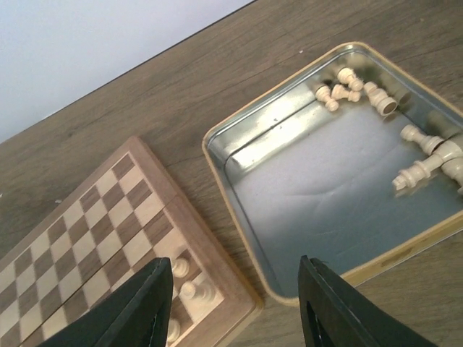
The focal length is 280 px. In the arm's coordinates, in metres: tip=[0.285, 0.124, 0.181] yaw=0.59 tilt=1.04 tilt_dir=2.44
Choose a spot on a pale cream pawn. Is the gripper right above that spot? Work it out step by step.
Pale cream pawn: pixel (340, 93)
Going straight down, the gripper lands at: (322, 313)
Error right in the picture ≈ 0.053 m
Error up in the picture ≈ 0.204 m
Picture right, in the arm's axes = (cos(yaw), sin(yaw)) = (cos(0.59), sin(0.59)) = (0.831, 0.556)
Picture up, in the arm's axes = (-sin(yaw), cos(yaw)) = (-0.556, 0.831)
Move = error right * picture right + error up * picture up = 0.053 * (0.831, 0.556) + 0.204 * (-0.556, 0.831) = (-0.069, 0.199) m
Goal = tip + move = (0.285, 0.124) + (-0.069, 0.199) = (0.216, 0.323) m
Distance to move = sqrt((-0.069)^2 + 0.199^2) = 0.211 m
Lined up (within 0.02 m)? 0.211 >= 0.02, so no
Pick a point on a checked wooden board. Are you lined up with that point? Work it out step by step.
Checked wooden board: pixel (127, 217)
Going straight down, the gripper lands at: (322, 313)
Error right in the picture ≈ -0.201 m
Error up in the picture ≈ 0.104 m
Picture right, in the arm's axes = (cos(yaw), sin(yaw)) = (cos(0.59), sin(0.59)) = (0.831, 0.556)
Picture up, in the arm's axes = (-sin(yaw), cos(yaw)) = (-0.556, 0.831)
Move = error right * picture right + error up * picture up = -0.201 * (0.831, 0.556) + 0.104 * (-0.556, 0.831) = (-0.225, -0.025) m
Goal = tip + move = (0.285, 0.124) + (-0.225, -0.025) = (0.060, 0.099) m
Distance to move = sqrt((-0.225)^2 + (-0.025)^2) = 0.226 m
Lined up (within 0.02 m)? 0.226 >= 0.02, so no
